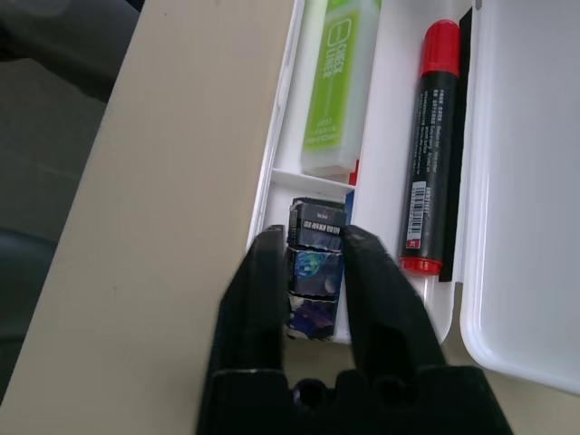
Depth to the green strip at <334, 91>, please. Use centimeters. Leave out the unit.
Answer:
15.3
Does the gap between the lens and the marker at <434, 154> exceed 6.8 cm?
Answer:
Yes.
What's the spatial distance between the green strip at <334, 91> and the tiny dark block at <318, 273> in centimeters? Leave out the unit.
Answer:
8.3
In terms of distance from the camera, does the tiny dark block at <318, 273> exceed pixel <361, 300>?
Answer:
Yes.
